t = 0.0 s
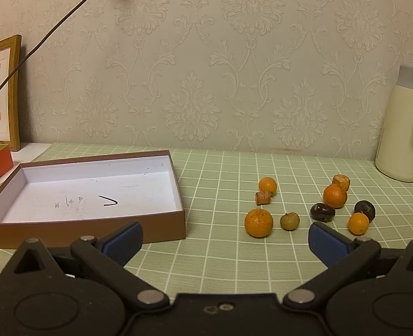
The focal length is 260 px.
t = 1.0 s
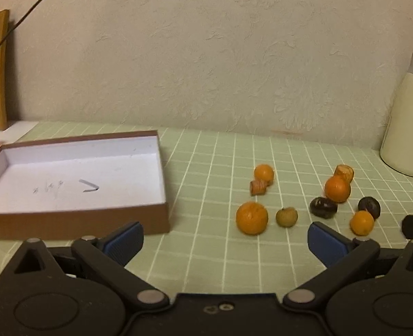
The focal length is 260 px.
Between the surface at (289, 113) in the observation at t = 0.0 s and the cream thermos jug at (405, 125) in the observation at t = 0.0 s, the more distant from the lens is the surface at (289, 113) in the observation at t = 0.0 s.
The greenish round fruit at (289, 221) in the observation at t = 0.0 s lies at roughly 34.3 cm from the camera.
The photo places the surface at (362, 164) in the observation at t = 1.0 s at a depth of 46.8 cm.
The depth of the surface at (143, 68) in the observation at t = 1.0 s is 54.2 cm.
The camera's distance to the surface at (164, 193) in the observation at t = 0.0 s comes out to 44.1 cm.
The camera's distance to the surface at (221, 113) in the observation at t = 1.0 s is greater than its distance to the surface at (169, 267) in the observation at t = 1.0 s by 31.9 cm.
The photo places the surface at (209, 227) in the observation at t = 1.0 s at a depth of 31.3 cm.
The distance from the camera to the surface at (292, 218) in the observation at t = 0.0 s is 34.3 cm.
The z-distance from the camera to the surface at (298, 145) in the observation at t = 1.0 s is 53.0 cm.
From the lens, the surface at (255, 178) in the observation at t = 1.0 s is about 39.4 cm away.
